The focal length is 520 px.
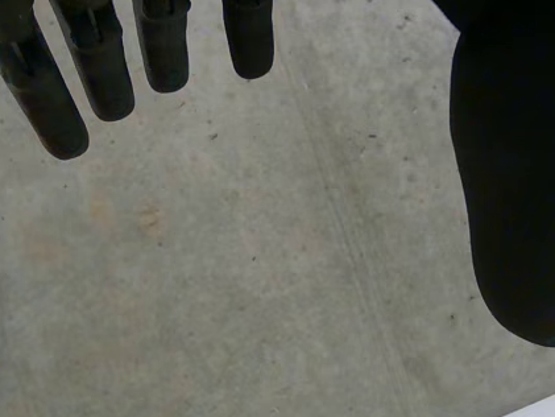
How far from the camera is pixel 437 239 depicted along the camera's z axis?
726 millimetres

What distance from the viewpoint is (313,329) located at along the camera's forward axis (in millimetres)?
677

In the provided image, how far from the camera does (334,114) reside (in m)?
0.731

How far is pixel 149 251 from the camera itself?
2.160ft

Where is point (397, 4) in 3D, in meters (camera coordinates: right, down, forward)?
(0.171, -0.290, 0.775)

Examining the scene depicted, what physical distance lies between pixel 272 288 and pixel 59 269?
0.888 feet

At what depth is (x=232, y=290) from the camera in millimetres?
668

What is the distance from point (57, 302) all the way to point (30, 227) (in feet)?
0.329

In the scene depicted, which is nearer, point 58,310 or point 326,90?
point 58,310

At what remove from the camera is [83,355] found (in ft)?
2.046

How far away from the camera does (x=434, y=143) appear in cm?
74.9

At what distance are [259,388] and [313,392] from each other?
72 millimetres

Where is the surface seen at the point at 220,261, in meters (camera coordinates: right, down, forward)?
(-0.074, 0.070, 0.671)

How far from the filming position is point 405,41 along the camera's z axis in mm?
767

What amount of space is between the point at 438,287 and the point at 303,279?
190 mm

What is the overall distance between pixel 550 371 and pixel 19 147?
0.781 meters

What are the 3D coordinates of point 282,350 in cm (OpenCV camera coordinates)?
(0.7, 18.6, 66.5)

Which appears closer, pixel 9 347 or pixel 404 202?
pixel 9 347

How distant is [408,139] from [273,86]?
20.2cm

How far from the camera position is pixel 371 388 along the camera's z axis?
0.676 metres
